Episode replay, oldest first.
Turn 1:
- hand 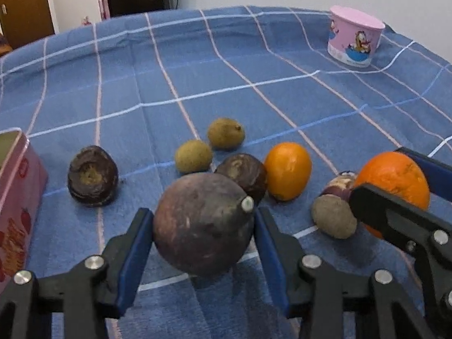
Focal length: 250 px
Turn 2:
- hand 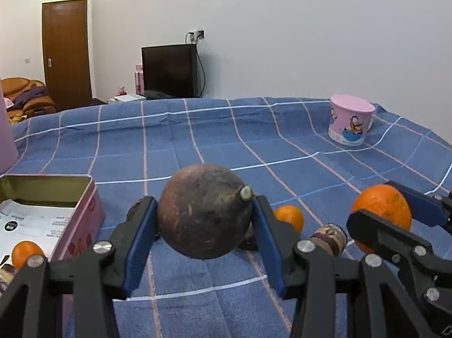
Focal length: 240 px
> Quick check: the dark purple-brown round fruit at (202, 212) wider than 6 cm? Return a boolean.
False
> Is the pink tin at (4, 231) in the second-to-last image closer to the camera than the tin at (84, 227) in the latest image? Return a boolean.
True
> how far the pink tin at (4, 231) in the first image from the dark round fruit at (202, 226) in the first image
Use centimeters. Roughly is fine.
~13 cm
